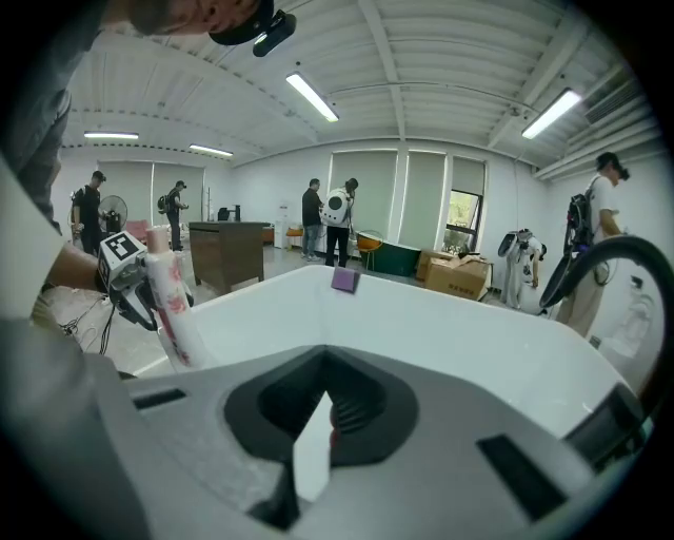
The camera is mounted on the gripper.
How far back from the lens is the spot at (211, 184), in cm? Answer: 415.5 cm
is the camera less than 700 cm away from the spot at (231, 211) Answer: yes
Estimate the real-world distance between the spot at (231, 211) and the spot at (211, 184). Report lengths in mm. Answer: 1216 mm
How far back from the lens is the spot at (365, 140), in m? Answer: 2.876 m
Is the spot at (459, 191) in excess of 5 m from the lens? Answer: no
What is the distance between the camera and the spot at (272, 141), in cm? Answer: 329.9 cm
